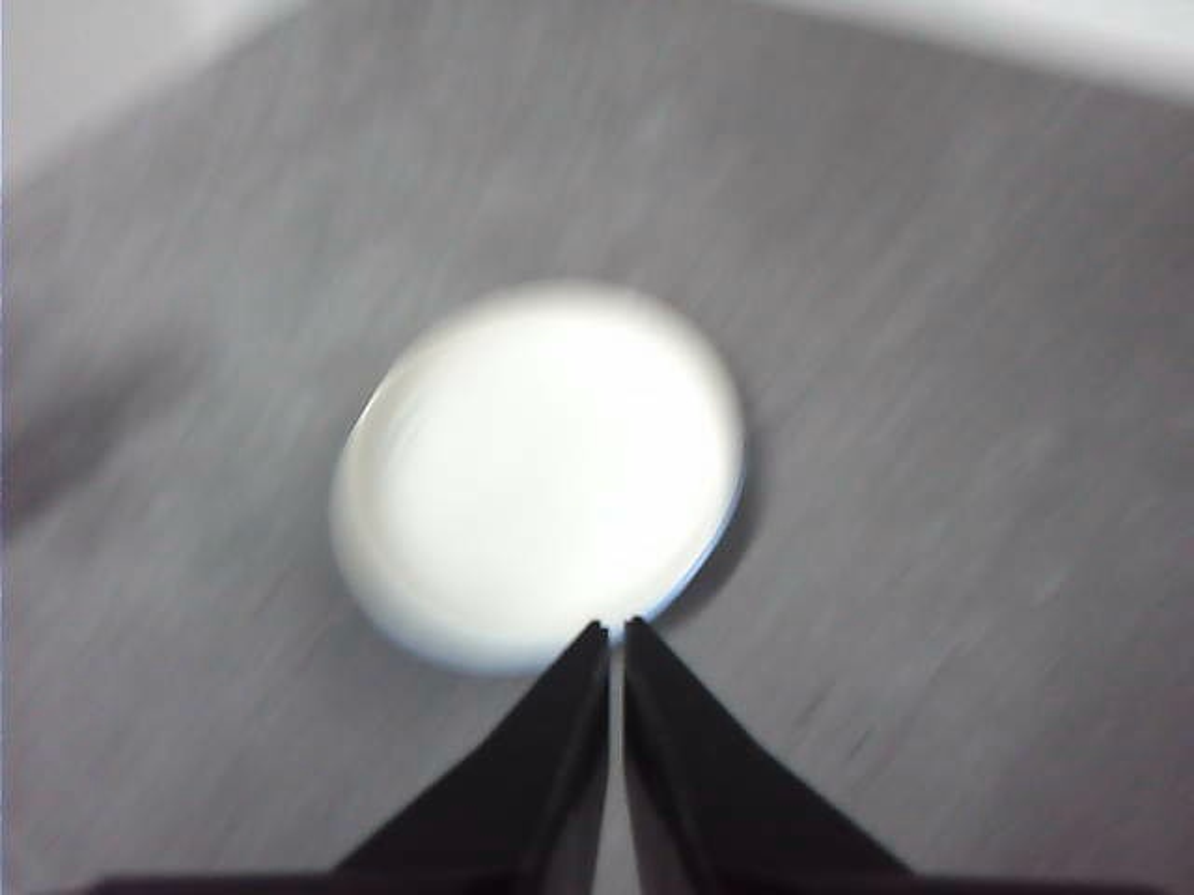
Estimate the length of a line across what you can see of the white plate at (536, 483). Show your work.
True size ≈ 24.2 cm
Edge pixels: (345, 578), (725, 371)
Size in pixels = √((725 - 345)² + (578 - 371)²) = 433 px
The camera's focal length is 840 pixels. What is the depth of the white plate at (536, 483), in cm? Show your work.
Depth = focal length · true size / size in pixels = 840 · 24.2 / 433 = 46.9 cm
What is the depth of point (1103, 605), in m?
0.39
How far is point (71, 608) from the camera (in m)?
0.44
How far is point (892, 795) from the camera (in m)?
0.35
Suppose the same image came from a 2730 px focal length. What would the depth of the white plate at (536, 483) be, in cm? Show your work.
Depth = focal length · true size / size in pixels = 2730 · 24.2 / 433 = 152.6 cm
